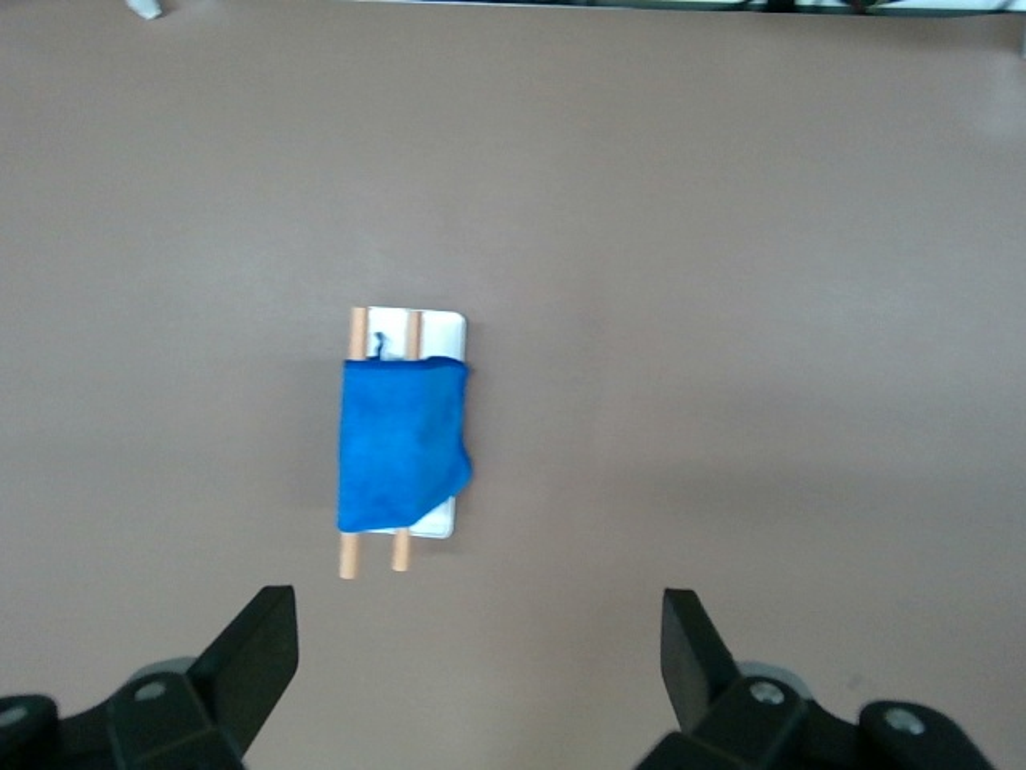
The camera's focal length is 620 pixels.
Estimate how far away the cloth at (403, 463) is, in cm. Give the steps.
Physical size ≈ 15.0 cm
Endpoints: (400, 361), (405, 526)
Size in pixels = √((405 − 400)² + (526 − 361)²) = 165 px
Distance from the camera = focal length × physical size ÷ size in pixels = 620 × 15.0 ÷ 165 = 56.4 cm
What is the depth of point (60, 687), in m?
0.715
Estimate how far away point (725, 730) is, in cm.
9.4
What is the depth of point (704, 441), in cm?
65.2
